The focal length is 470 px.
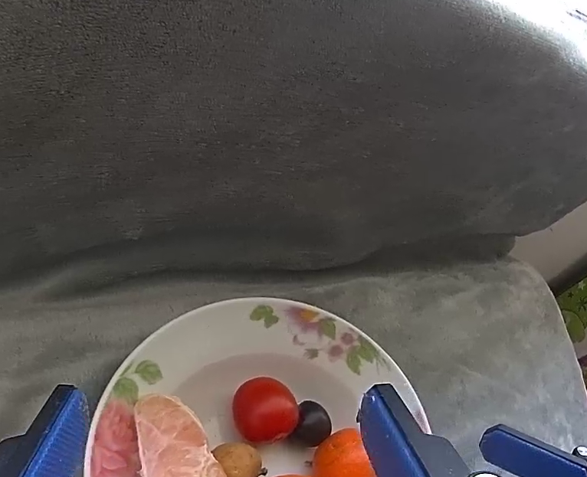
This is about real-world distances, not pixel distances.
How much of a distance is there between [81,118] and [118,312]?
0.364 feet

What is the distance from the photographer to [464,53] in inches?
7.55

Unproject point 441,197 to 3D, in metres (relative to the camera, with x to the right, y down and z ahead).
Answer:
(0.095, -0.027, 0.292)

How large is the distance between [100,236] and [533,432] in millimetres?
336

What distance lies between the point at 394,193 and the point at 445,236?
3.57 inches

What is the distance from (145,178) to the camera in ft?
0.651

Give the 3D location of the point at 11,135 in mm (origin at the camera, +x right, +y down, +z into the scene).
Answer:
(-104, -40, 151)

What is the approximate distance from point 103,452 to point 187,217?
0.392 feet

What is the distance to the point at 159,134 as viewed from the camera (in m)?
0.180

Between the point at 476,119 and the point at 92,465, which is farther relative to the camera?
the point at 476,119

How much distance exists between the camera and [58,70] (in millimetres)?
137

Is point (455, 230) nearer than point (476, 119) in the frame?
No

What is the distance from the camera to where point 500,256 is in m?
0.419

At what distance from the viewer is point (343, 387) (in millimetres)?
243

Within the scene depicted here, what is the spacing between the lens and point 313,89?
186 mm

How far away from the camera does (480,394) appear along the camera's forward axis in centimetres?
30.5

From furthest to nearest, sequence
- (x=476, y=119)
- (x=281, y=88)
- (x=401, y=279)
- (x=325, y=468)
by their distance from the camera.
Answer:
1. (x=401, y=279)
2. (x=476, y=119)
3. (x=325, y=468)
4. (x=281, y=88)

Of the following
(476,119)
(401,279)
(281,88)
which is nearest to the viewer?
(281,88)

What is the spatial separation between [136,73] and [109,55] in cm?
1.3

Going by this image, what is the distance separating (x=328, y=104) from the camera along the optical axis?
0.641 feet

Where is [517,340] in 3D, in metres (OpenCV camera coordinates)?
(0.187, 0.080, 0.352)

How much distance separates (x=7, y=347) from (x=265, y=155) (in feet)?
0.502

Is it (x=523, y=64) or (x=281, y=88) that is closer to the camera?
(x=281, y=88)
